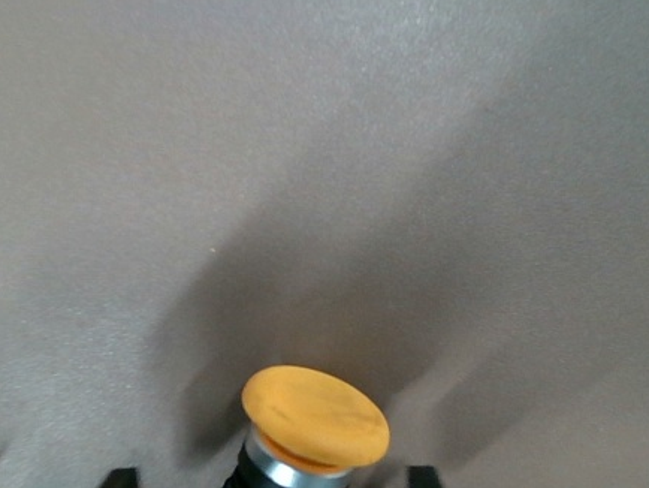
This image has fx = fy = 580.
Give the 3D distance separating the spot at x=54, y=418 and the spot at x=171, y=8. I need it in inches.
Approximately 4.7 in
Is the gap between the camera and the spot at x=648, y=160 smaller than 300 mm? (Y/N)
Y
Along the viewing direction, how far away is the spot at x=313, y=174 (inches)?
Approximately 6.1 in
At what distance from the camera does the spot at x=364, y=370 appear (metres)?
Approximately 0.163 m
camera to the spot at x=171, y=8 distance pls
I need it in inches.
Approximately 5.9 in
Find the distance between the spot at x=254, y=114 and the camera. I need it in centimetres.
Approximately 15.3 cm
